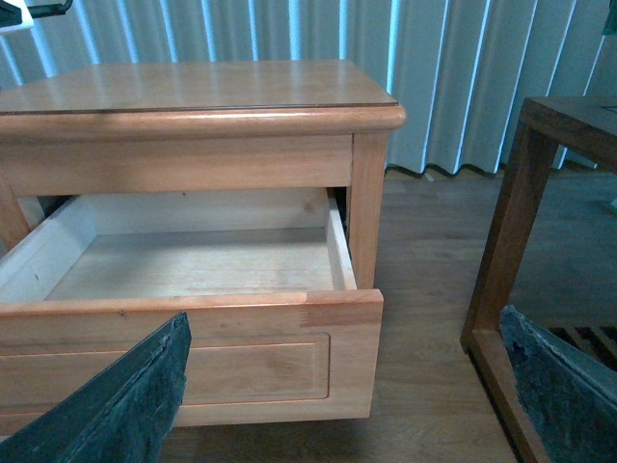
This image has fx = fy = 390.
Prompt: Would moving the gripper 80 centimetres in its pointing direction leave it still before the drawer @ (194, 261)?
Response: no

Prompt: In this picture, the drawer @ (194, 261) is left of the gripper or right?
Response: Pretty sure it's left.

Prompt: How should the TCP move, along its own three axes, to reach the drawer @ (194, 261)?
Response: Move the gripper 15.8 centimetres left, 20.7 centimetres down and 33.6 centimetres forward.

